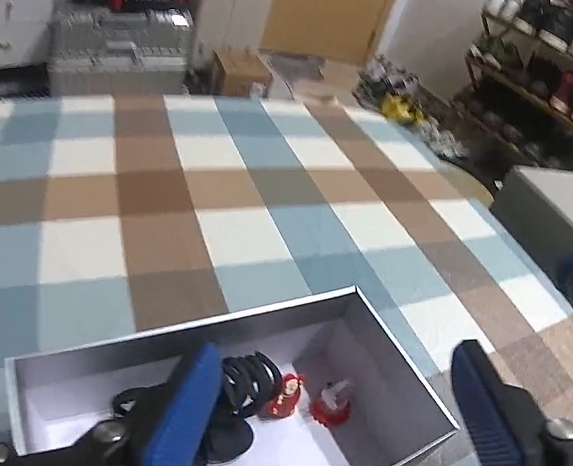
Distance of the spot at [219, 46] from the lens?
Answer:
Relative to the camera, the spot at [219, 46] sits at a depth of 148.9 cm.
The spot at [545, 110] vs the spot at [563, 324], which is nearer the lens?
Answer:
Between the spot at [545, 110] and the spot at [563, 324], the one more in the foreground is the spot at [563, 324].
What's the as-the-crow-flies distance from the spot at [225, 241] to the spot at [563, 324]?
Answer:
The segment joining the spot at [225, 241] and the spot at [563, 324] has a length of 32.8 cm.
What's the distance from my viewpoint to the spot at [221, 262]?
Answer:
From the lens, the spot at [221, 262] is about 31.0 cm away.
